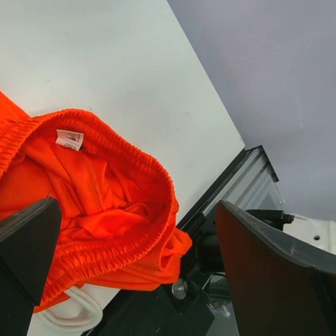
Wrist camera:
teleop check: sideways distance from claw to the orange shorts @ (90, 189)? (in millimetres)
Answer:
56 millimetres to the left
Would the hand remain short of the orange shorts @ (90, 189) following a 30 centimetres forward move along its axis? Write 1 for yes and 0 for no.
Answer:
0
